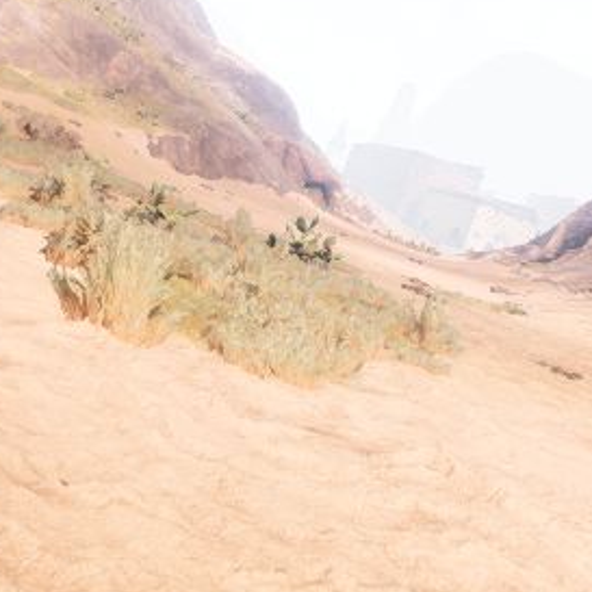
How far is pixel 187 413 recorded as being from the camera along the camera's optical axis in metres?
2.35

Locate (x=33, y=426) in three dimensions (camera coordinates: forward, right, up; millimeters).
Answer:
(1845, -699, -336)

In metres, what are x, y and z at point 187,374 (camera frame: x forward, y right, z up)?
(2.68, -0.42, -0.28)

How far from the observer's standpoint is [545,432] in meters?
4.04

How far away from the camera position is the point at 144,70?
1062 inches

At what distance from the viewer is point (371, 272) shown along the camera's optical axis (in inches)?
445

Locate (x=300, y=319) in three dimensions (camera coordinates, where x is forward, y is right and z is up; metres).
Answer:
(4.23, 0.01, -0.12)

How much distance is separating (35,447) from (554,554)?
5.20 ft

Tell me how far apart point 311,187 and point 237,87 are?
70.1 feet

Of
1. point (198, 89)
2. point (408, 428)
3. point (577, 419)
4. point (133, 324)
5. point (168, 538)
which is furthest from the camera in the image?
point (198, 89)

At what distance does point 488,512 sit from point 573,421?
255 centimetres

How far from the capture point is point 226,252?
5.91 meters

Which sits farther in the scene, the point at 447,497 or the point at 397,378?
the point at 397,378

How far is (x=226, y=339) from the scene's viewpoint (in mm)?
3316

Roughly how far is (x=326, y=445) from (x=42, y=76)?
20.7 metres

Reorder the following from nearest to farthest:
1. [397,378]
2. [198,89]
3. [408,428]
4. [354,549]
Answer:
[354,549] < [408,428] < [397,378] < [198,89]

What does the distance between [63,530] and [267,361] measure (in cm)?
179

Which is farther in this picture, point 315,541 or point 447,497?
point 447,497

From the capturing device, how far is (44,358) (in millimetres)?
2307

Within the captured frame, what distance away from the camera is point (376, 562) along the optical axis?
181cm

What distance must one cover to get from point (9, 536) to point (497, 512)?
5.49ft

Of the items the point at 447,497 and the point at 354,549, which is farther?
the point at 447,497

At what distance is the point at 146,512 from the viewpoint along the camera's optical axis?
1.61m
